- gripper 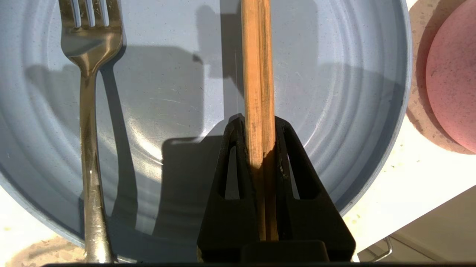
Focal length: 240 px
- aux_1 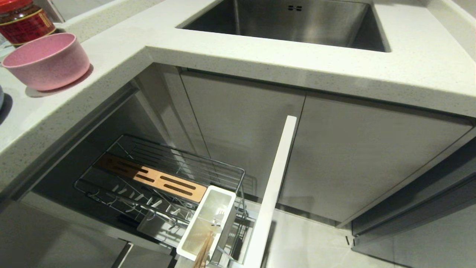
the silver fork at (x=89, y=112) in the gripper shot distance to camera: 0.112 meters
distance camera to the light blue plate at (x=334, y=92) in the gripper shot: 0.135 meters
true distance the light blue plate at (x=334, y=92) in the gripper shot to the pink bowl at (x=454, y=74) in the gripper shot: 0.064 meters
